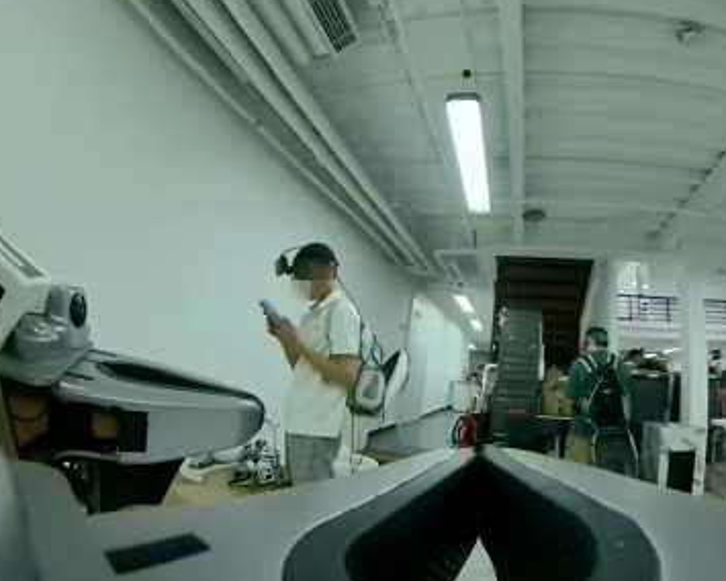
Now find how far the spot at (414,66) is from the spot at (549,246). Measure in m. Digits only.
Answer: 2.392
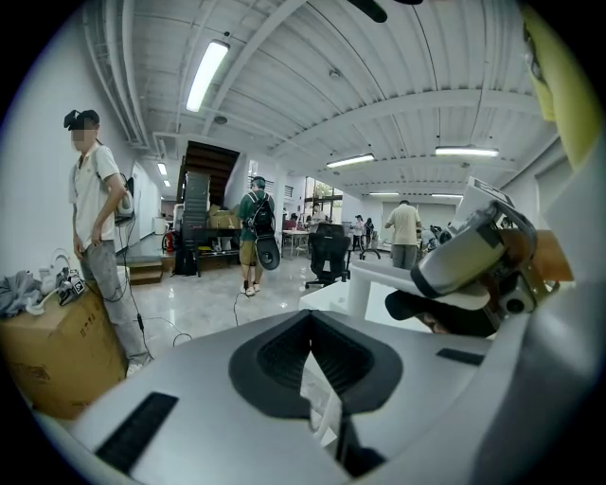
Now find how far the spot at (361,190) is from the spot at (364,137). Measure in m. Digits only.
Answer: 2.339
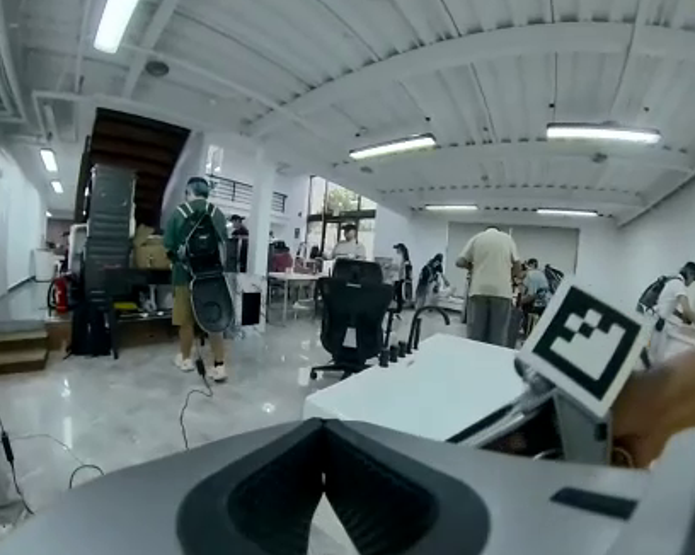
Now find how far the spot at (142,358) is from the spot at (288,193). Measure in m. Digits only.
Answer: 3.948
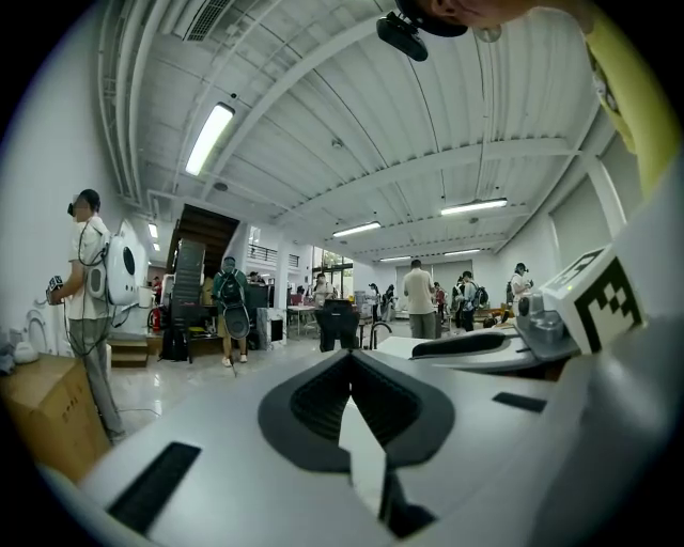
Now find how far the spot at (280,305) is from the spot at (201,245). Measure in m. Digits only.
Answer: 2.071
